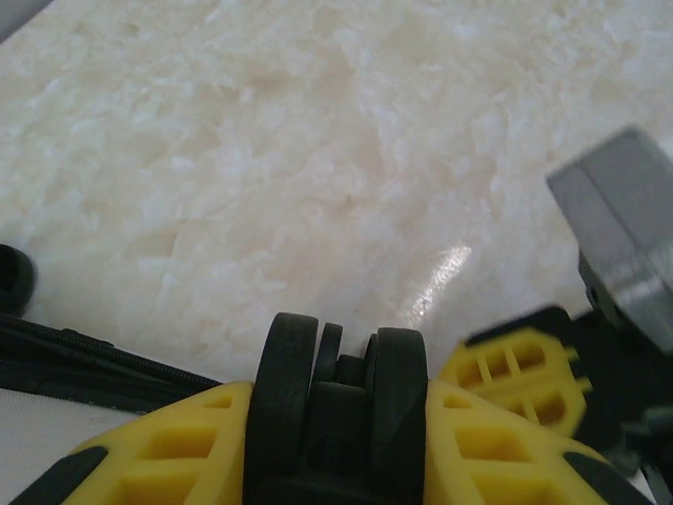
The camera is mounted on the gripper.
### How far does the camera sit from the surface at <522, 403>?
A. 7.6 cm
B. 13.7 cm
B. 13.7 cm

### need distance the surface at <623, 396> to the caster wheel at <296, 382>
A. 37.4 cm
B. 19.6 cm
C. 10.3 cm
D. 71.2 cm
C. 10.3 cm

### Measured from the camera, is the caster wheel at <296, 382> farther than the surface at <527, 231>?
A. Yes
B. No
B. No

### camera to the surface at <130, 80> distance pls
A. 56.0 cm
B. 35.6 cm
B. 35.6 cm

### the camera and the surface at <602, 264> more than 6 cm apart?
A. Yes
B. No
A. Yes

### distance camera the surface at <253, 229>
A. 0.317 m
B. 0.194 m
A. 0.317 m

